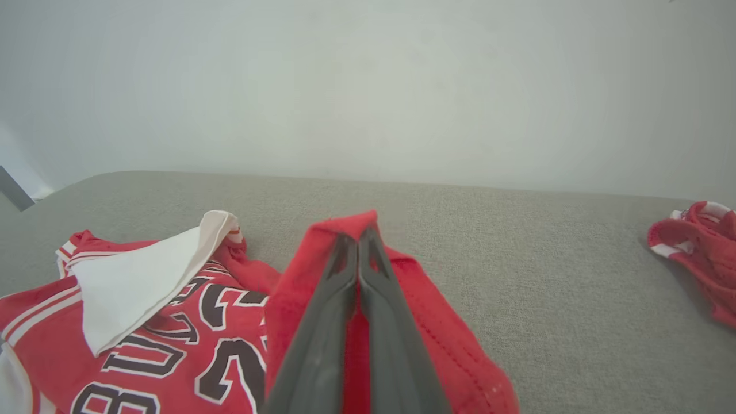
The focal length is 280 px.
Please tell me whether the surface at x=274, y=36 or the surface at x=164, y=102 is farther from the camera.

The surface at x=164, y=102

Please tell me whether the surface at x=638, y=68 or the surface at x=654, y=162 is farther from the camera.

The surface at x=654, y=162

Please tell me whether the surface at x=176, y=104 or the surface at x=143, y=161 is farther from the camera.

The surface at x=143, y=161

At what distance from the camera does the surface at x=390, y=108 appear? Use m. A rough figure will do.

0.48 m

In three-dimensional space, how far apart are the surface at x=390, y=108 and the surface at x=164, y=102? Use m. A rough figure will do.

0.48 m

